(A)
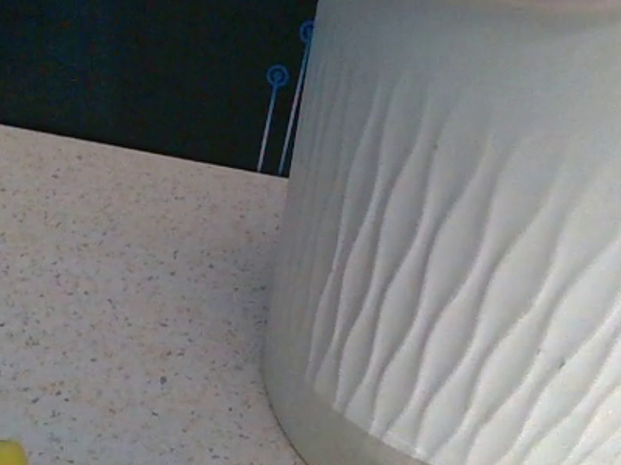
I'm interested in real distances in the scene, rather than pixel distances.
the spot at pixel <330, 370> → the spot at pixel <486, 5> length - 16.2 centimetres
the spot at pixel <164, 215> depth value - 44.1 centimetres
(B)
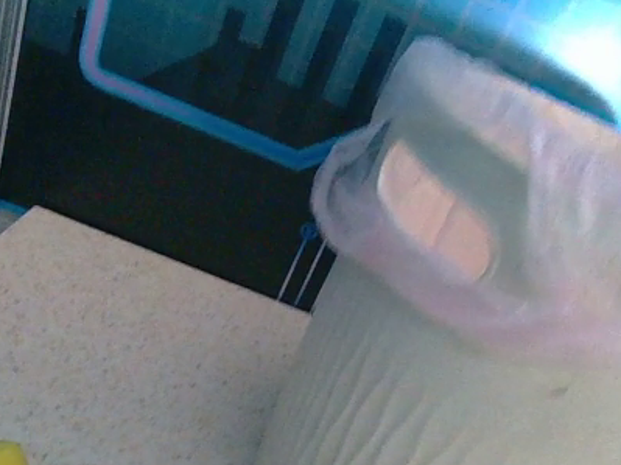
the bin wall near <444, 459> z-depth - 26.0 centimetres
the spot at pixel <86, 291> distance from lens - 52.4 centimetres
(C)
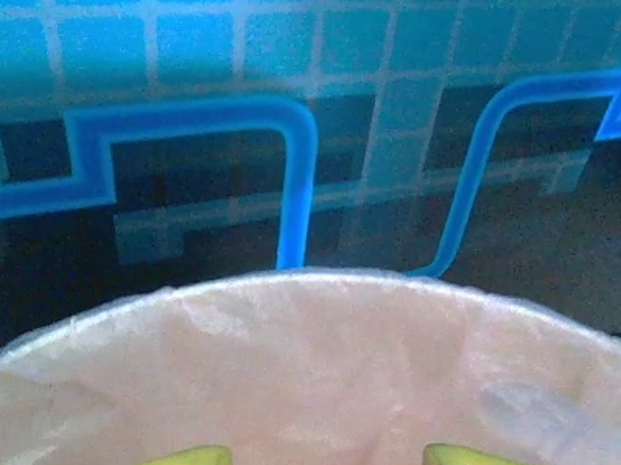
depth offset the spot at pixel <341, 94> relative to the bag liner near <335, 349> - 10.7 centimetres
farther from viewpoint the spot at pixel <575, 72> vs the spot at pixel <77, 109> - the spot at pixel <575, 72>
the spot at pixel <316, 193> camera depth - 33.5 centimetres
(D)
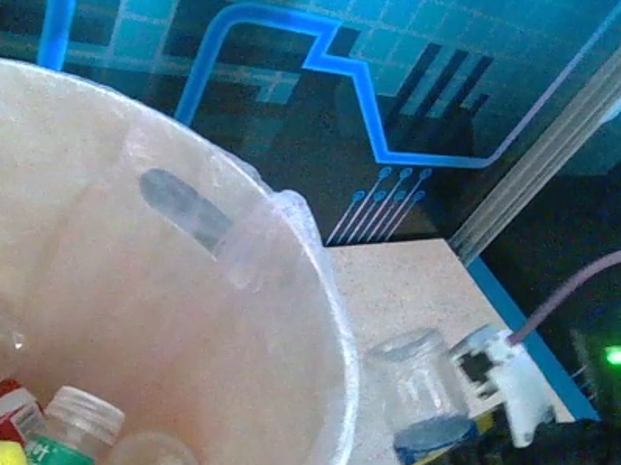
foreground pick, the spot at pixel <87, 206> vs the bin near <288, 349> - the bin near <288, 349>
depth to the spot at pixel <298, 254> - 28.3 centimetres
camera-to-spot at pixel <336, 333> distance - 25.4 centimetres
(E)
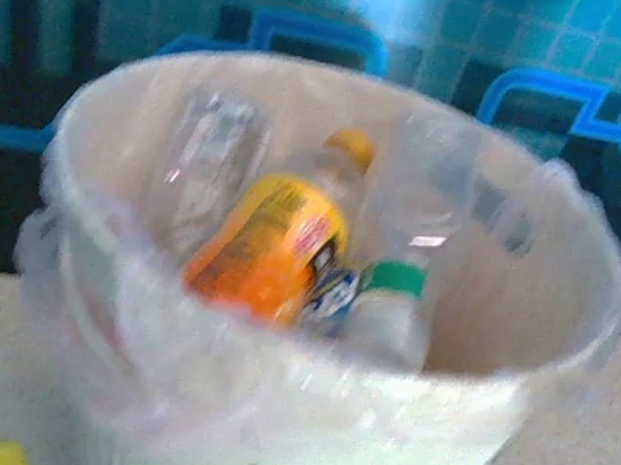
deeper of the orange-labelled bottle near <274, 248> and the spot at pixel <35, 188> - the spot at pixel <35, 188>
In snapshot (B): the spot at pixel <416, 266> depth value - 25.5 centimetres
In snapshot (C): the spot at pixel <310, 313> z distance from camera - 18.5 centimetres
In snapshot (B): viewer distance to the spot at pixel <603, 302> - 19.7 centimetres
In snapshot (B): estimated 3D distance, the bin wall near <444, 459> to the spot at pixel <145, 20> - 43.1 centimetres
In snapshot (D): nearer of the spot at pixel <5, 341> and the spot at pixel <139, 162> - the spot at pixel <139, 162>
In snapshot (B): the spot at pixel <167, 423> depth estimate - 43.8 centimetres
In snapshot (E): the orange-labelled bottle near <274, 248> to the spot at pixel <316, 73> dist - 15.4 centimetres
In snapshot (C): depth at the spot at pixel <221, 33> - 26.0 centimetres
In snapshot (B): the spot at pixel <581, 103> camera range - 51.7 centimetres
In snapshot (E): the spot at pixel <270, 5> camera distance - 48.1 centimetres
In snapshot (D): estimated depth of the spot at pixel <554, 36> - 67.8 centimetres
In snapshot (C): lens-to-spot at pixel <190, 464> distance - 8.1 centimetres
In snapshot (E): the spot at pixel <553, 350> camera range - 29.0 centimetres
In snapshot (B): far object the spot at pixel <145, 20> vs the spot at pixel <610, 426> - the spot at pixel <145, 20>
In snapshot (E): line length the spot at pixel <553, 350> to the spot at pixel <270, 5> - 33.8 centimetres
